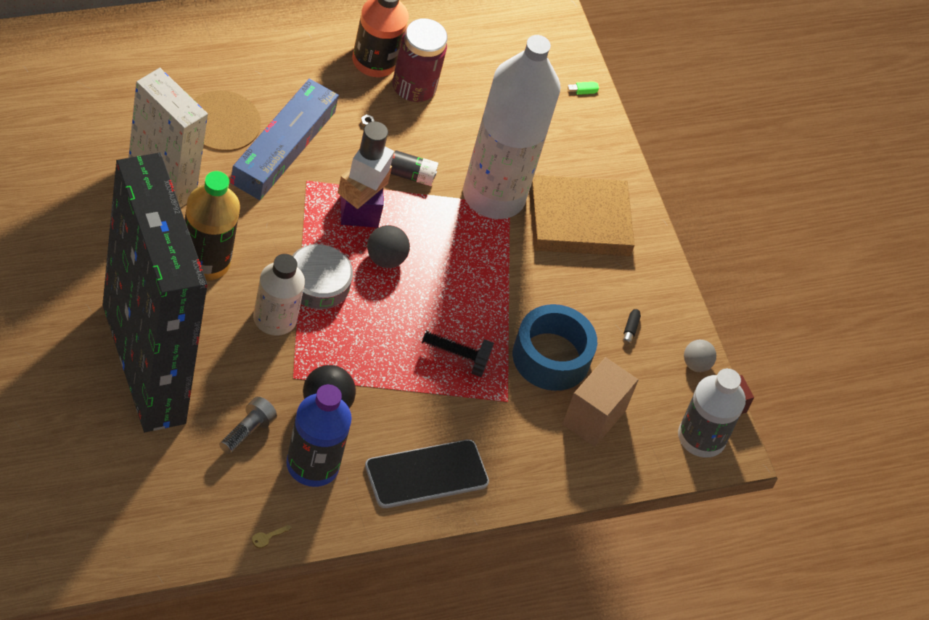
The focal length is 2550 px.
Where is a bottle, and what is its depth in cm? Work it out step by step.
Location: (512, 132)
Edges: (482, 117), (546, 136)
Apparent size = sqrt((546 - 482)**2 + (136 - 117)**2) = 67 px
True size ~ 8.7 cm
Distance = focal length * true size / apparent size = 2550 * 8.7 / 67 = 331.1 cm
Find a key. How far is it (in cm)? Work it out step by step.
Location: (265, 538)
Edges: (253, 542), (288, 530)
Apparent size = sqrt((288 - 253)**2 + (542 - 530)**2) = 37 px
True size ~ 4.6 cm
Distance = focal length * true size / apparent size = 2550 * 4.6 / 37 = 317.0 cm
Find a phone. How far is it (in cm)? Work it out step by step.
Location: (426, 473)
Edges: (371, 484), (482, 462)
Apparent size = sqrt((482 - 371)**2 + (484 - 462)**2) = 113 px
True size ~ 14.6 cm
Distance = focal length * true size / apparent size = 2550 * 14.6 / 113 = 329.5 cm
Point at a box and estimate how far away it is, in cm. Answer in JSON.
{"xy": [169, 130], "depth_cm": 325.3}
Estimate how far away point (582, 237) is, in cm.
342.4
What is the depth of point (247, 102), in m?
3.486
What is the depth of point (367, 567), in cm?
411.0
